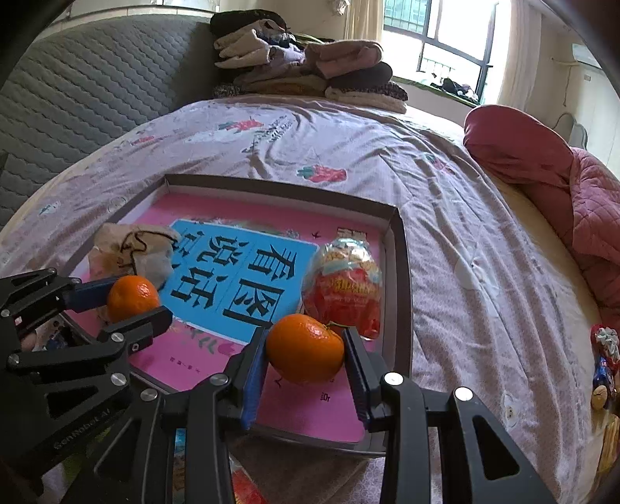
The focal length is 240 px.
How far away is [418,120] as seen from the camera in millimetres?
857

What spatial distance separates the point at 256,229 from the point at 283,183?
0.06 metres

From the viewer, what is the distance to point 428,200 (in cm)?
31.9

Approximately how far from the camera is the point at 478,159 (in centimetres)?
54.1

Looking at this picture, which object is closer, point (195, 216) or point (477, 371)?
point (477, 371)

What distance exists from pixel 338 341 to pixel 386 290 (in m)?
0.10

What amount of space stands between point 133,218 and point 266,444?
0.28 metres

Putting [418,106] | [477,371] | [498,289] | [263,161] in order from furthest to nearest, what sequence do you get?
[418,106] > [263,161] > [498,289] > [477,371]

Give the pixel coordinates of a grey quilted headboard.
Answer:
(84, 93)

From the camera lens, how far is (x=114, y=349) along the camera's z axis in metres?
0.08

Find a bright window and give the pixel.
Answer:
[442,42]

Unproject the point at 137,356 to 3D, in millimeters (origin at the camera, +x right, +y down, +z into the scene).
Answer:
(-124, 72, 126)

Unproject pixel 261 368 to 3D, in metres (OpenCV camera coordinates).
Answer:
(-0.020, 0.048, 0.090)

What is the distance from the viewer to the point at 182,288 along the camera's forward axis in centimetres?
17.5

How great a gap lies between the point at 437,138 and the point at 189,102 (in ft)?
3.50

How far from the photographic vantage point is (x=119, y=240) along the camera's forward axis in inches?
5.96

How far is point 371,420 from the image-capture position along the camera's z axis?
0.188 ft

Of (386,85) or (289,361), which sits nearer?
(289,361)

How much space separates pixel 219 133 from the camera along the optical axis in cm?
45.4

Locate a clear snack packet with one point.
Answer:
(343, 288)
